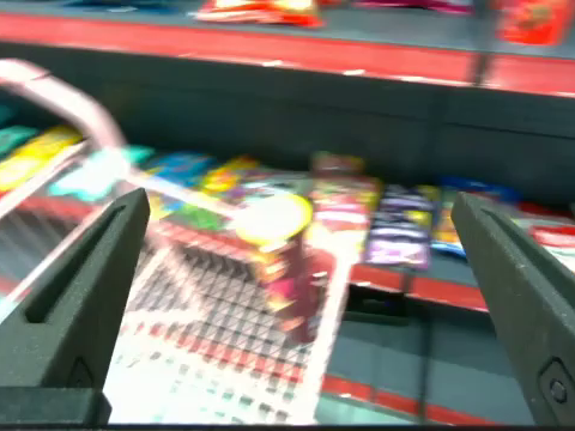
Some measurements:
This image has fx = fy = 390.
Which is more close to camera, the point at <181, 176> or the point at <403, 65>?
Options: the point at <181, 176> | the point at <403, 65>
the point at <403, 65>
What depth does the camera see the point at <373, 345> at?
Options: 1.09 meters | 0.53 meters
1.09 meters
So how far away from us is the point at <447, 377> in this picture?
Options: 1.89 meters | 3.48 meters | 0.56 meters | 1.03 meters
1.03 meters
The point at <181, 176> is how far from the point at <13, 162>?
Options: 0.47 meters | 0.83 meters | 0.26 meters | 1.49 meters
0.47 meters
Camera distance of the point at <452, 184>?
Options: 0.90 meters | 1.66 meters | 0.49 meters | 0.27 meters
0.90 meters
